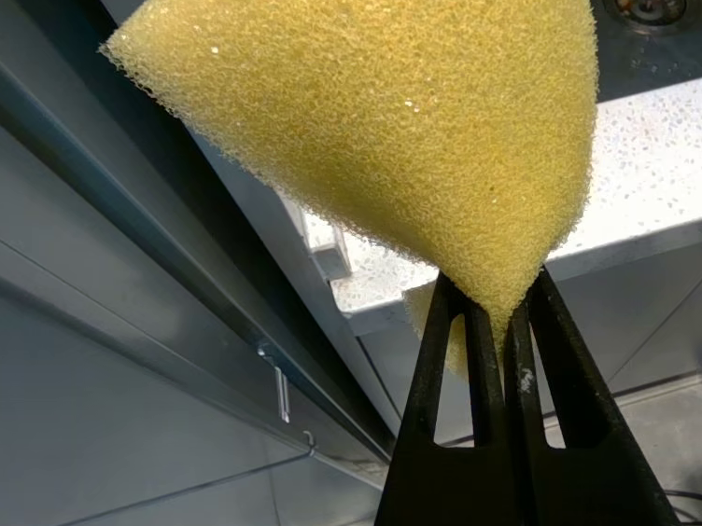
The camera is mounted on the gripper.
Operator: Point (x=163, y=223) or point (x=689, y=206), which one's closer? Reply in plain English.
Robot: Should be point (x=163, y=223).
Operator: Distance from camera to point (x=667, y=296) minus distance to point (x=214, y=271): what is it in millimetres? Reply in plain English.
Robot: That's about 240 millimeters.
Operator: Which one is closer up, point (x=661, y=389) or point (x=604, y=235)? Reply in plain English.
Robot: Point (x=604, y=235) is nearer.
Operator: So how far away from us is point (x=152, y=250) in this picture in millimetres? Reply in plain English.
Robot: Close to 252 millimeters.
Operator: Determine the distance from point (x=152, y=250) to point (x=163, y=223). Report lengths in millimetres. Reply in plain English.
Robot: Straight line: 16 millimeters.
